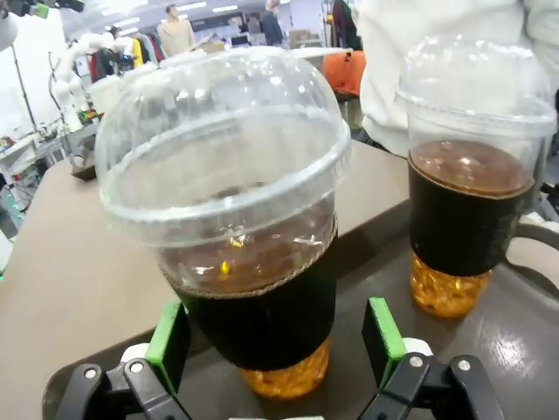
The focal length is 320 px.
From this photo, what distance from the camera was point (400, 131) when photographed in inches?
17.95

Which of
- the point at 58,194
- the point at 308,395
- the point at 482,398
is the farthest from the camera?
the point at 58,194

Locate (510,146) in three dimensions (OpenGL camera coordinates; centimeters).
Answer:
(10.7, 3.4, -11.7)

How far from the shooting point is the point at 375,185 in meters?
0.37

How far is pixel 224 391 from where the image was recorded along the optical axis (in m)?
0.18

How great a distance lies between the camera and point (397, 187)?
35.5 cm

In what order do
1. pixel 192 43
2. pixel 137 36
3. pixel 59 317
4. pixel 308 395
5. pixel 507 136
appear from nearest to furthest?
pixel 507 136 → pixel 308 395 → pixel 59 317 → pixel 137 36 → pixel 192 43

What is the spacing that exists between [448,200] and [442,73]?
0.203 ft

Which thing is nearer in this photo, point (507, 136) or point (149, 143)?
point (149, 143)

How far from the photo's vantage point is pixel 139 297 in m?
0.27

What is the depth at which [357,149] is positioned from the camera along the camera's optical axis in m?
0.46

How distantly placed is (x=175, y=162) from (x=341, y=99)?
2785 millimetres

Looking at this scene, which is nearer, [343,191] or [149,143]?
[149,143]

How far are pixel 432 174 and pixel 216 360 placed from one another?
180 mm

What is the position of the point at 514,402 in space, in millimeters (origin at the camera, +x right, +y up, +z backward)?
(145, -114, -131)

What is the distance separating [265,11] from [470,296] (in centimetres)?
640.5

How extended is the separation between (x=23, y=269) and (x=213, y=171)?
42.9 centimetres

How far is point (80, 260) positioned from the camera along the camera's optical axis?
0.33 meters

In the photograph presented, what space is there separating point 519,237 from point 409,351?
0.687 ft

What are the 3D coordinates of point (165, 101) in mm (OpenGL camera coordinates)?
(-33, 34, -83)

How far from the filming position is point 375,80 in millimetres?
464

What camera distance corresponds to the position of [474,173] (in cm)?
13.2

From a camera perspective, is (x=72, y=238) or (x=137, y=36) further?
(x=137, y=36)
